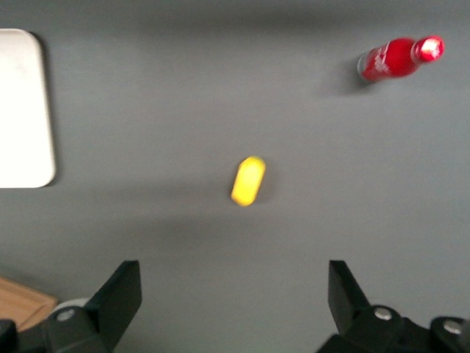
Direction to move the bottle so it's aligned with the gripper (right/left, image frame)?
left

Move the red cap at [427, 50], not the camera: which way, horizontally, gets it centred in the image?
left

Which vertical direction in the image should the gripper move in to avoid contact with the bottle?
down

